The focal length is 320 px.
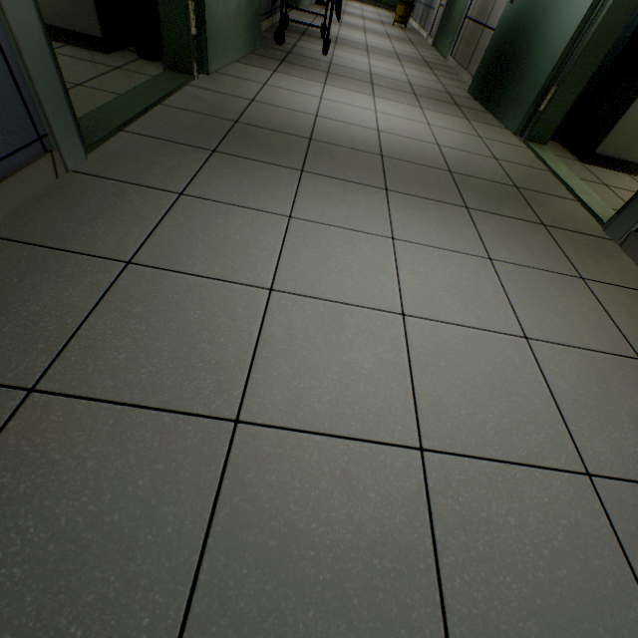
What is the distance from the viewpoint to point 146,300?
1021 mm

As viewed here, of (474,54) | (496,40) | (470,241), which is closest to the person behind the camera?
(470,241)

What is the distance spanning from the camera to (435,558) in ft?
2.32

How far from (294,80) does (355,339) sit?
309cm

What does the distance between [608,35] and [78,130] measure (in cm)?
375

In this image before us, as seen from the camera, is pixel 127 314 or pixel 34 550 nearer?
pixel 34 550

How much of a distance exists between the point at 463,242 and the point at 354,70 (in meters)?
3.42

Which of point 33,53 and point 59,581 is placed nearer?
point 59,581

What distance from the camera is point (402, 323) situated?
3.84ft

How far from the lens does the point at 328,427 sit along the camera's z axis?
86 cm

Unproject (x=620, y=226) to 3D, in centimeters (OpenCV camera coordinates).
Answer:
(185, -56, 195)

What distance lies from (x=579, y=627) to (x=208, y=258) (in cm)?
141

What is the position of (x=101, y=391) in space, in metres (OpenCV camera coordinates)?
(-0.55, 0.18, 0.81)

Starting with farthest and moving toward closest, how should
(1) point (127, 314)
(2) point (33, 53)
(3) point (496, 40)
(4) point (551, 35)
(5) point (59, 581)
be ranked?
1. (3) point (496, 40)
2. (4) point (551, 35)
3. (2) point (33, 53)
4. (1) point (127, 314)
5. (5) point (59, 581)

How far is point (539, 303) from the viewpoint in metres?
1.41

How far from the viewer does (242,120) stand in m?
2.16

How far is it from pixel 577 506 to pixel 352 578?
2.11 feet

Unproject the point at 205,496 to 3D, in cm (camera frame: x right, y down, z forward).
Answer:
(-25, 39, 70)

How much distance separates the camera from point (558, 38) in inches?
106

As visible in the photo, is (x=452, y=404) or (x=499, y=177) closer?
(x=452, y=404)

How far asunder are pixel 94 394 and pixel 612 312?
6.71 feet

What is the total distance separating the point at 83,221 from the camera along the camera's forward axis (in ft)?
3.96

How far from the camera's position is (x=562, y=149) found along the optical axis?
10.6ft
